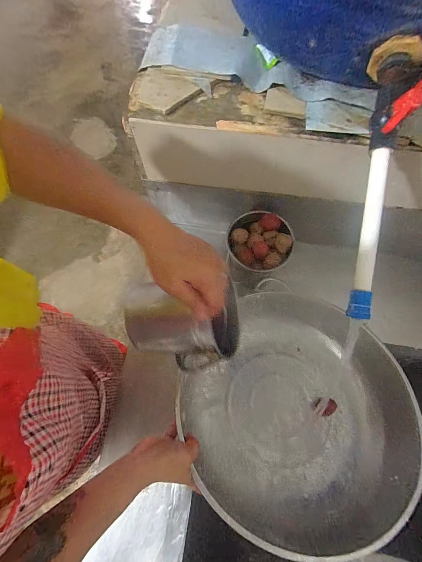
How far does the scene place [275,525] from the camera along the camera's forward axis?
390 millimetres

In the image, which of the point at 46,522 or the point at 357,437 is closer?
the point at 46,522

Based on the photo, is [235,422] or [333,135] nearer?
[333,135]

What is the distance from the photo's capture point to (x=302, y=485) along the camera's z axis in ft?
1.454

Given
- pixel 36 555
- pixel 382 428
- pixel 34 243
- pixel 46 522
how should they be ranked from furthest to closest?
pixel 34 243
pixel 382 428
pixel 46 522
pixel 36 555

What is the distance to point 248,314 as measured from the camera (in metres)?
0.584

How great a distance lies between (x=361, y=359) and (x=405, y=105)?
42.4 cm

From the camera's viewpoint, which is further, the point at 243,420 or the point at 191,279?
the point at 243,420

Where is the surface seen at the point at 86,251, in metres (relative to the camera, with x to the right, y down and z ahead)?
(-0.757, -0.173, 1.638)

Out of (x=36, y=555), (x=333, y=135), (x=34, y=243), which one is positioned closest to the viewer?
(x=36, y=555)

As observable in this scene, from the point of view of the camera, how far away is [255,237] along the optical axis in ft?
1.762

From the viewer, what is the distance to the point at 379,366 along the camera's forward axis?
1.624 ft

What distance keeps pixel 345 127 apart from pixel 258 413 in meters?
0.517

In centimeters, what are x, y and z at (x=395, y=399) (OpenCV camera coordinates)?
(33.2, 21.5, 46.2)

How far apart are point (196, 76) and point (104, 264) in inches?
52.67

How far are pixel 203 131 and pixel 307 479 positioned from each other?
61.2 centimetres

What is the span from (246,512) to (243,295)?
14.30 inches

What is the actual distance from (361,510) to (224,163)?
61.0 centimetres

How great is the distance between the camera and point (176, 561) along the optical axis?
0.446m

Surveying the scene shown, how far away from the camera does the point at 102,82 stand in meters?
2.080

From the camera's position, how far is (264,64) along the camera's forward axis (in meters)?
0.455

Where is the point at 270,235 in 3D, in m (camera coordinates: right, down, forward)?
(0.119, -0.089, 0.535)

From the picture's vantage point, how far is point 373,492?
403mm
